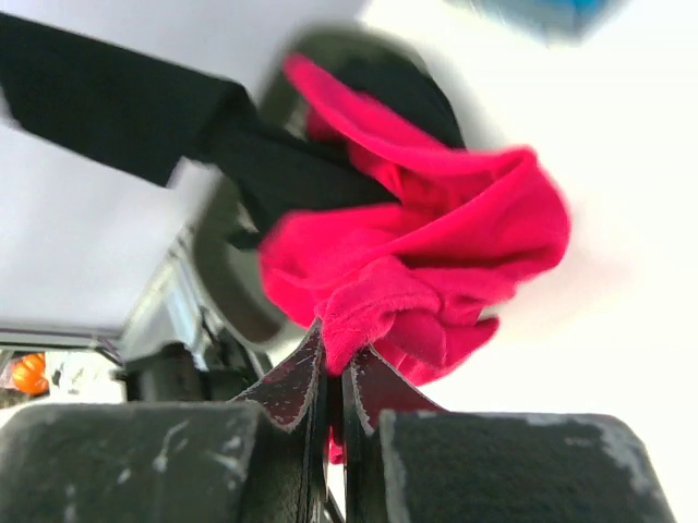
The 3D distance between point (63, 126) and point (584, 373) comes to 0.407 metres.
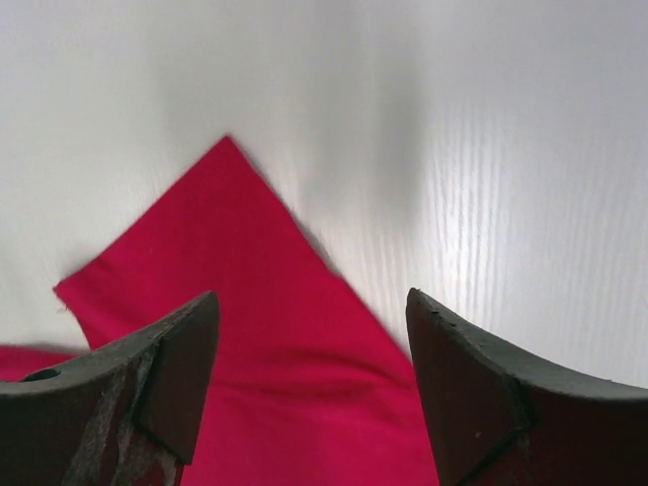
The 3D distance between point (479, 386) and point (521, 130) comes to 0.155 metres.
